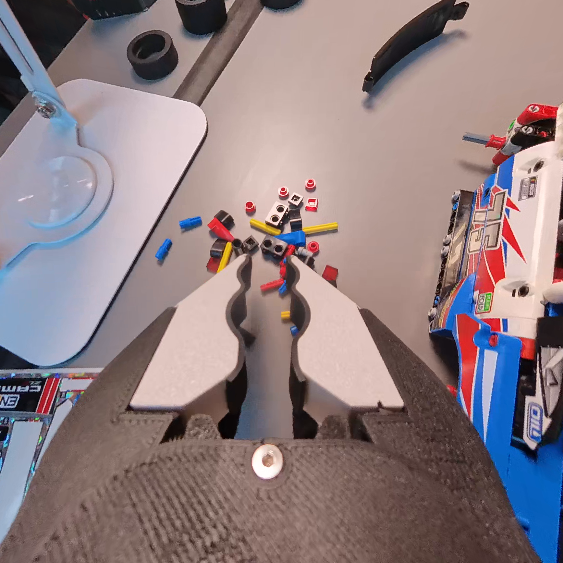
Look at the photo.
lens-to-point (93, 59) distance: 24.9 cm
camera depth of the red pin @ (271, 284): 16.6 cm
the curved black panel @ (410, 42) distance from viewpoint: 20.5 cm
